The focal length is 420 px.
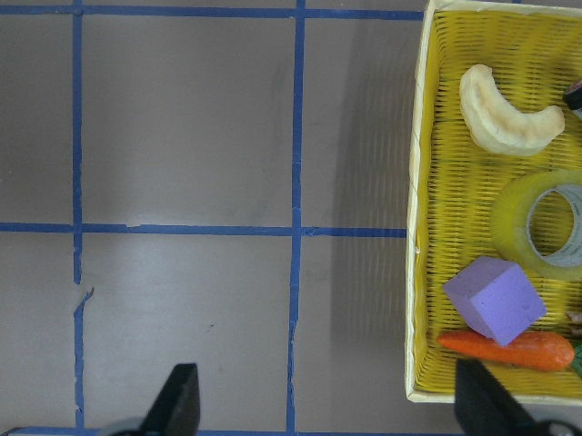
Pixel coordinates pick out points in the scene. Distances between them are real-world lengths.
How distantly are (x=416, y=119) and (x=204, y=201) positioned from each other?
23.7cm

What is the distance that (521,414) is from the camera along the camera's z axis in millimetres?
111

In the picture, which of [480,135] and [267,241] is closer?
[480,135]

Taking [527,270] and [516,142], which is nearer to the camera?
[516,142]

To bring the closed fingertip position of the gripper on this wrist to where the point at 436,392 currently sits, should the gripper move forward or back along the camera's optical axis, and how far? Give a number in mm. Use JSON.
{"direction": "forward", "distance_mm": 247}

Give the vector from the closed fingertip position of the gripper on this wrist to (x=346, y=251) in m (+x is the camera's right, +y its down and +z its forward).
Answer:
(0.049, -0.022, 0.312)

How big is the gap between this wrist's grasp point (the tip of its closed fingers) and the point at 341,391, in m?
0.355

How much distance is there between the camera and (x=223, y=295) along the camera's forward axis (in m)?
0.476

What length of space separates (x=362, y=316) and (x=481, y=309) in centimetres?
13.0

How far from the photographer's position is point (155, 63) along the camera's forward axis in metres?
0.457

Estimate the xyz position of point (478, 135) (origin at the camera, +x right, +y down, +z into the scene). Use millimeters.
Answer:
(188, -84, 424)

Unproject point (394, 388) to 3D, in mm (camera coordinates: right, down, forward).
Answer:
(117, 194, 484)

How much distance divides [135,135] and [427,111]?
31.1cm

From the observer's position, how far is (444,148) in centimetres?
45.9

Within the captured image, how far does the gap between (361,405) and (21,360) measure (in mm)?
394

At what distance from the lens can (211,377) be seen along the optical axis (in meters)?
0.483

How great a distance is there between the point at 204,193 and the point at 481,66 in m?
0.318

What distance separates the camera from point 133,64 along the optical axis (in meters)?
0.457

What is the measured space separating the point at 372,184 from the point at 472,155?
0.368 feet

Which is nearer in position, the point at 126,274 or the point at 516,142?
the point at 516,142

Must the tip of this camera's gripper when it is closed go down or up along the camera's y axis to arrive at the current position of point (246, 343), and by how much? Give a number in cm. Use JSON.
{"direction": "down", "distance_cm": 8.4}

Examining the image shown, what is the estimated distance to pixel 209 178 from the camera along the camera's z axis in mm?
467

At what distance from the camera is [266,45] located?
45.6 centimetres

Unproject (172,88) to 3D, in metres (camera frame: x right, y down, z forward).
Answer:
(-0.130, -0.143, 0.459)

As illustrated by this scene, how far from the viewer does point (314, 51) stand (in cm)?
45.7
